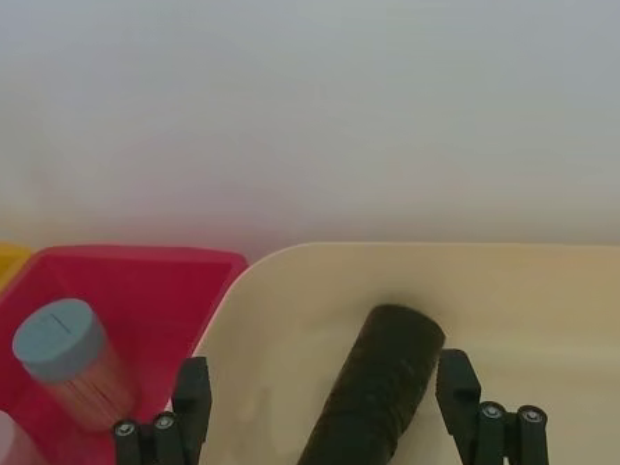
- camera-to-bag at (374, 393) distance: 29.4 centimetres
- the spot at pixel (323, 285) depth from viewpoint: 36.3 centimetres
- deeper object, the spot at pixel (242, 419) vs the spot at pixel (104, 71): the spot at pixel (104, 71)
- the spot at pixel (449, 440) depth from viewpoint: 30.9 centimetres
